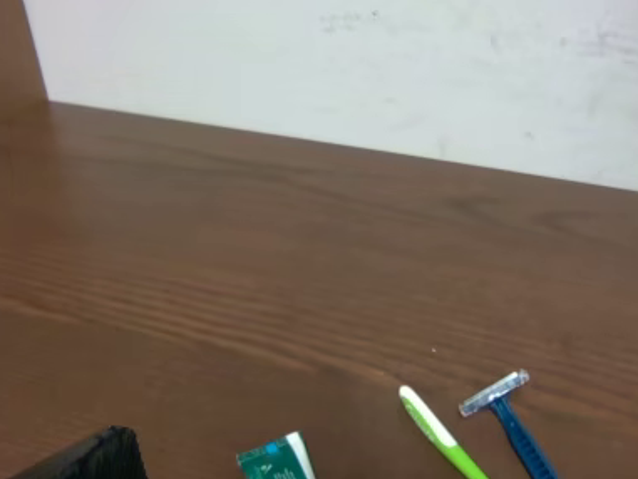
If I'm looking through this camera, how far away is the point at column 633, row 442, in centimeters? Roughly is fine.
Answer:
approx. 28 cm
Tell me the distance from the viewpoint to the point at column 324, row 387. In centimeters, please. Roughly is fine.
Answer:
approx. 32 cm
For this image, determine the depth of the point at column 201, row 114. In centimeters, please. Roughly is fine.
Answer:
approx. 67 cm
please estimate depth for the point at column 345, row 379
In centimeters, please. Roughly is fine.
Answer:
approx. 33 cm
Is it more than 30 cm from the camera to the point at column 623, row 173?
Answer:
yep
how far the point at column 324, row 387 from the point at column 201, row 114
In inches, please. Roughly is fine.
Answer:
approx. 17 in
